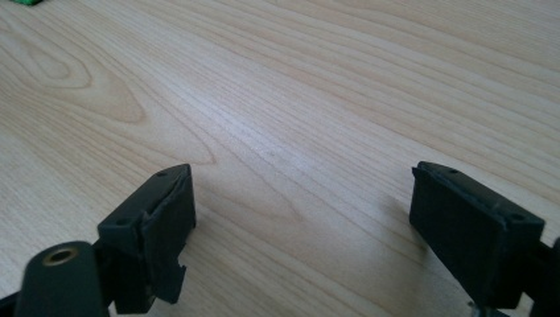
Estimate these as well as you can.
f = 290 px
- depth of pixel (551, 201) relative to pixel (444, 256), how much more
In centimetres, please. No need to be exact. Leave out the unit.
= 4
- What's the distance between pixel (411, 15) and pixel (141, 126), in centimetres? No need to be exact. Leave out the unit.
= 16
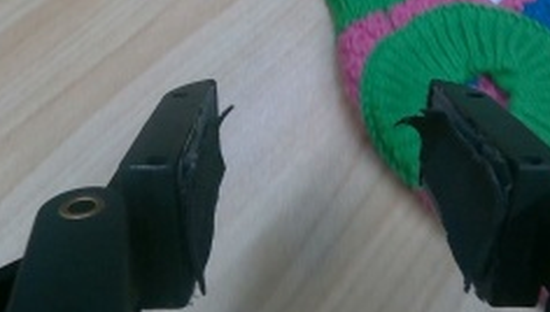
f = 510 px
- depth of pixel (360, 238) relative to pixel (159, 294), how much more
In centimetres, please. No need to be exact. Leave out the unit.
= 5
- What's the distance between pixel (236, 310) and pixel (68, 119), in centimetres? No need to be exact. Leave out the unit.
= 8
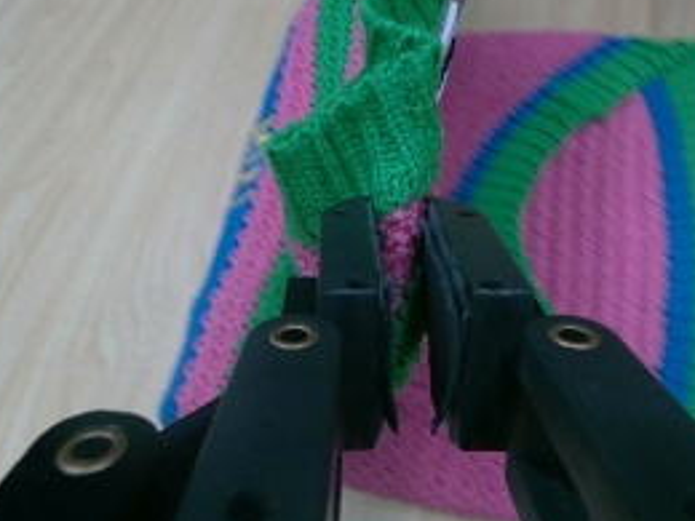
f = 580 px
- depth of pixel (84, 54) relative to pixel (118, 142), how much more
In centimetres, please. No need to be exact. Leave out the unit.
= 4
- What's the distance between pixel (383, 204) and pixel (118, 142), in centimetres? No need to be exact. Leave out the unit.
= 18
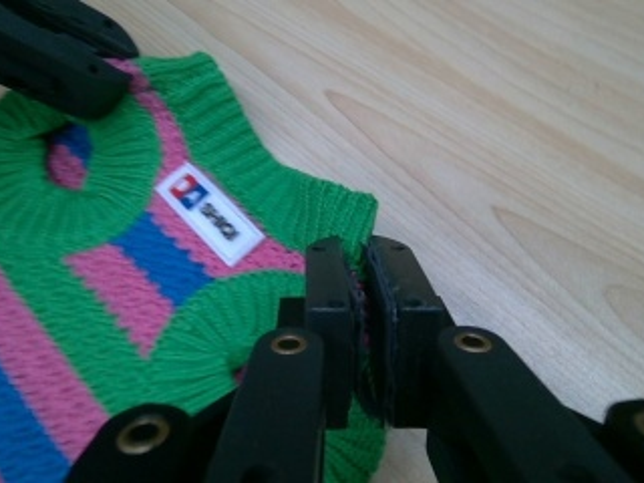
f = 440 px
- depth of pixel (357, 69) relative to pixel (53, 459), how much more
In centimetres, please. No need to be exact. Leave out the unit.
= 8
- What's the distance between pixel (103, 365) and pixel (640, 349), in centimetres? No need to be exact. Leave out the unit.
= 14
